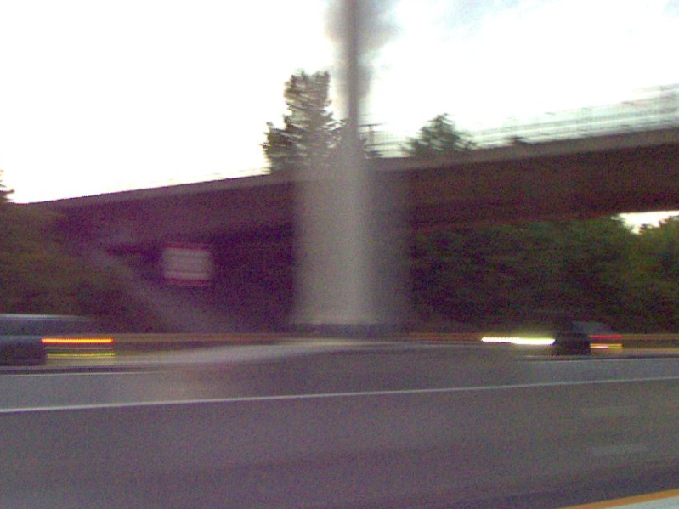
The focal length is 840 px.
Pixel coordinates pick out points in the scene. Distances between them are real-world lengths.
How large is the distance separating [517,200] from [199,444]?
35.8 m

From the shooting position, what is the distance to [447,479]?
683 cm

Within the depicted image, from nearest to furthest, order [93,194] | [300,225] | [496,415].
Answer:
[496,415] < [93,194] < [300,225]

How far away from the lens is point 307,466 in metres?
6.14

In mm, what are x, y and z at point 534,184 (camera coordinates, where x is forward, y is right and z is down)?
(32847, 7054, -2416)

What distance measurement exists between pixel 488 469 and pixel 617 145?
2430cm

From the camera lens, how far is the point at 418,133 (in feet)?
108

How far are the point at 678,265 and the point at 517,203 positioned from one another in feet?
85.8

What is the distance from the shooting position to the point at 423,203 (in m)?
35.8

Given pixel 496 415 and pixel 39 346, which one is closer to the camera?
pixel 496 415

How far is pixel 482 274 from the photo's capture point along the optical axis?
50.9 meters

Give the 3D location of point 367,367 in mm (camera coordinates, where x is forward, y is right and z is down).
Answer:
(8449, 262, 1089)

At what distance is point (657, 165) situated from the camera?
31163 mm

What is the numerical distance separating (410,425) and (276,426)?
4.30 ft

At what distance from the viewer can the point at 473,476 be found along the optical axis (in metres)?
7.07

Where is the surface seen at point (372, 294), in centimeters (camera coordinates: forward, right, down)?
(928, 34, 42)

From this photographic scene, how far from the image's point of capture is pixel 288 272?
47083 mm

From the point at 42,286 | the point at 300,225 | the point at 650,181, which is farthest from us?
the point at 300,225

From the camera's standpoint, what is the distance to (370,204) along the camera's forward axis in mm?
9350

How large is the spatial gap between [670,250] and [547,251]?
53.7ft

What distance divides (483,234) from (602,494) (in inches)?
1786

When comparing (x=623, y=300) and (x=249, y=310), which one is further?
(x=623, y=300)

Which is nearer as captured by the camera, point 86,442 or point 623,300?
point 86,442
